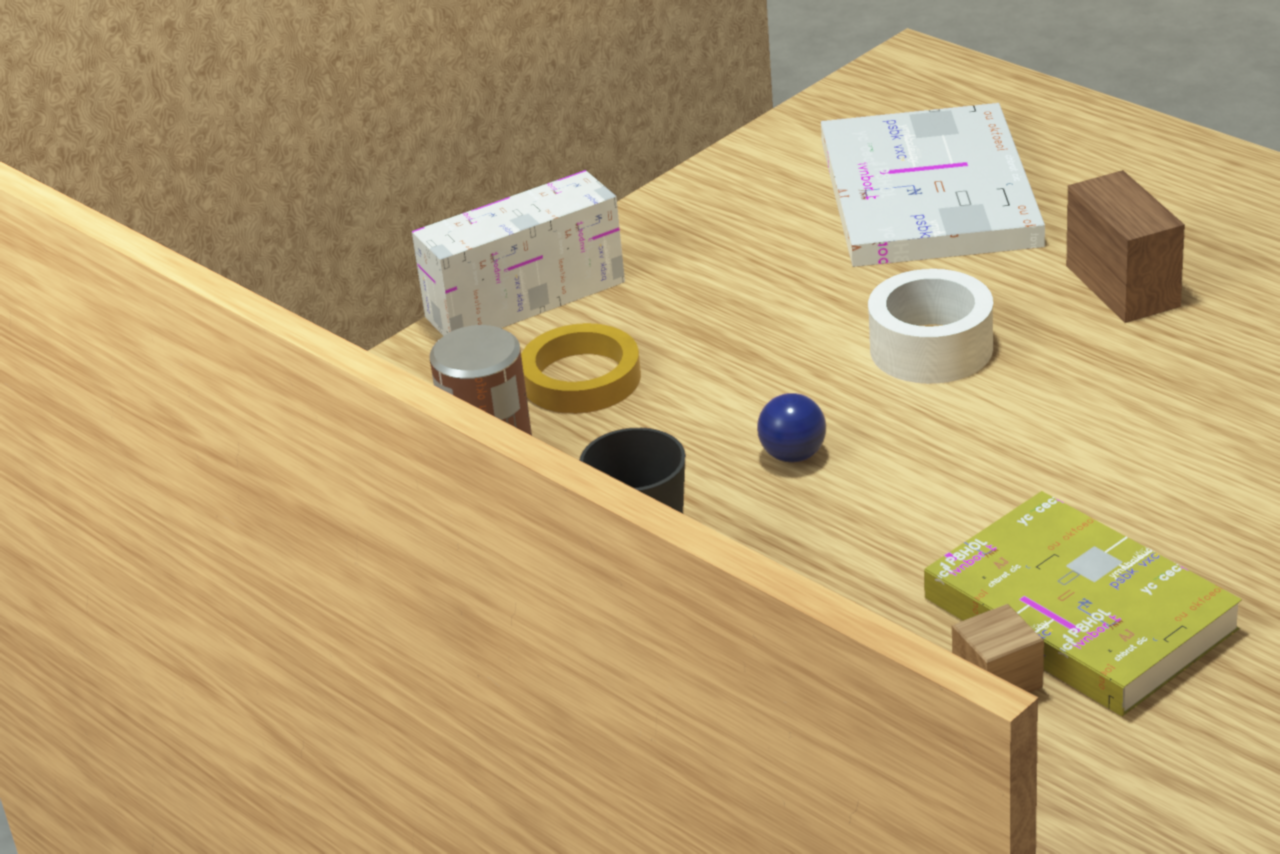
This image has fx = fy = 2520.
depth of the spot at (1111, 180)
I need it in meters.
2.22
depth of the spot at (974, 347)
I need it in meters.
2.13
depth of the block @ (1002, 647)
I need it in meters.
1.78
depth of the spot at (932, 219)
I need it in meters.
2.30
